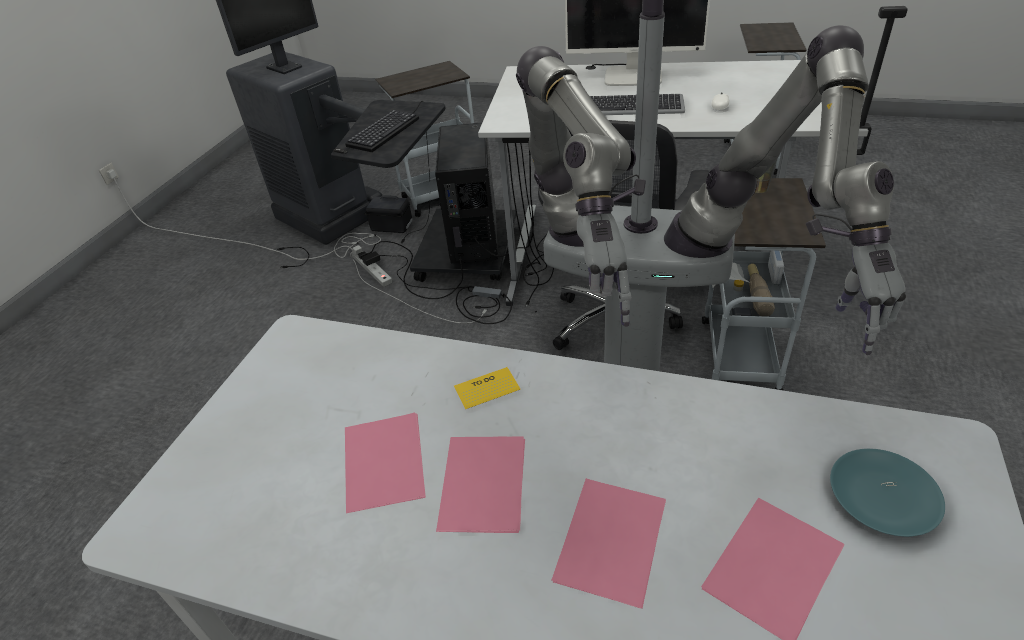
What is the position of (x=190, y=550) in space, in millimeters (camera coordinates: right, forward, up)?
(-576, 1190, -413)

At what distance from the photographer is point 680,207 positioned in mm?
2077

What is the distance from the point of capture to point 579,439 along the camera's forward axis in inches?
51.60

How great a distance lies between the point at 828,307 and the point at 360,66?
3.572m

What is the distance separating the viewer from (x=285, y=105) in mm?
2851

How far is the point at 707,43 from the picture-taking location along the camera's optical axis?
3.945 m

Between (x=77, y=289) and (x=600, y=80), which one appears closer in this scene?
(x=600, y=80)

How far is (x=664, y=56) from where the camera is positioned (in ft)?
13.336

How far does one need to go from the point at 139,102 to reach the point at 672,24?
2767 mm

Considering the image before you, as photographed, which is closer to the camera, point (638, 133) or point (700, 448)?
point (700, 448)

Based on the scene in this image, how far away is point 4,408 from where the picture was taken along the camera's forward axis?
260.6 cm

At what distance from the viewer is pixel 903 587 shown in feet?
3.412

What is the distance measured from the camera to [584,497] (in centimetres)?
120.8

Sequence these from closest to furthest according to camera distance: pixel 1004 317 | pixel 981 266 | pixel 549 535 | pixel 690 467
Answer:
1. pixel 549 535
2. pixel 690 467
3. pixel 1004 317
4. pixel 981 266

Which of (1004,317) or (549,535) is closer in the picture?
(549,535)

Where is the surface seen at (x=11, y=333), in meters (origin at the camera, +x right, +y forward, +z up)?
(-2.238, 2.969, -0.060)

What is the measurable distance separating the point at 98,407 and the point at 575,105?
7.561 feet

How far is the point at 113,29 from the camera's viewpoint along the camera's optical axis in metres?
3.315

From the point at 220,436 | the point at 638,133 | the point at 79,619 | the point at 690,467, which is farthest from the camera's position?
the point at 79,619

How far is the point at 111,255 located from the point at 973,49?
467.6cm

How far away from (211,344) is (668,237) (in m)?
2.030

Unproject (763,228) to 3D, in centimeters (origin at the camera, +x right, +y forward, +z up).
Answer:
(75.6, 199.6, 27.5)

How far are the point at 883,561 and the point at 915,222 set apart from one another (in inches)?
98.73
